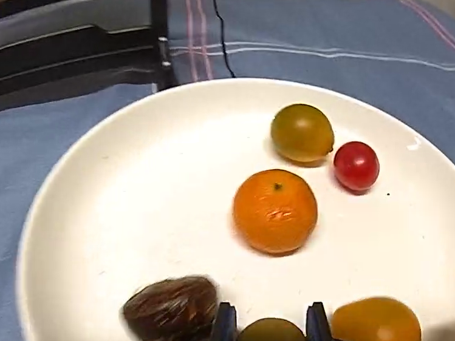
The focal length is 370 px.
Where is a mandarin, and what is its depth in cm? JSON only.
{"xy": [274, 211], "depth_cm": 18.0}
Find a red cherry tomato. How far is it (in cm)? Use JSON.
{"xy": [356, 165], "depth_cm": 21.8}
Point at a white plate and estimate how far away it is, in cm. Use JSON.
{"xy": [104, 213], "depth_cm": 19.6}
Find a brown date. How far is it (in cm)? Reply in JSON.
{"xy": [169, 310], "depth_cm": 13.7}
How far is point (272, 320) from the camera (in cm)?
12.0
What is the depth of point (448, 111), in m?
0.32
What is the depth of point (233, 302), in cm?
18.1
